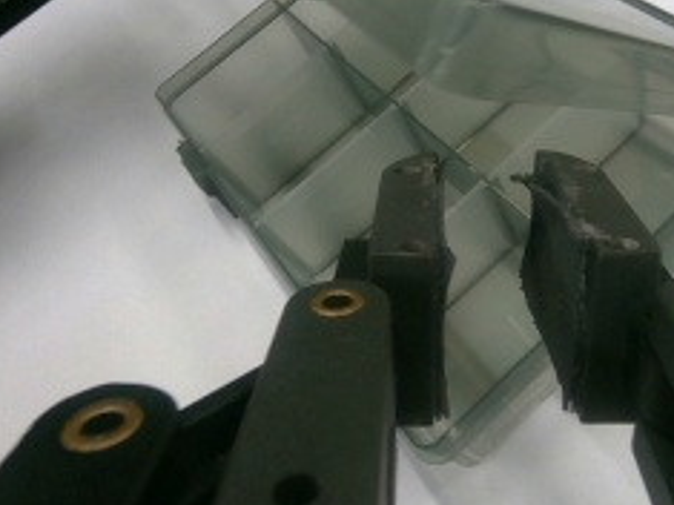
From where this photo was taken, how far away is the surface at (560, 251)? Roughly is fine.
3 inches.

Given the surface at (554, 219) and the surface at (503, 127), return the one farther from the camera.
The surface at (503, 127).

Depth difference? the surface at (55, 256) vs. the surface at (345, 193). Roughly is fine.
4 inches.

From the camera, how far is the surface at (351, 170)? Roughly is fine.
9 inches.

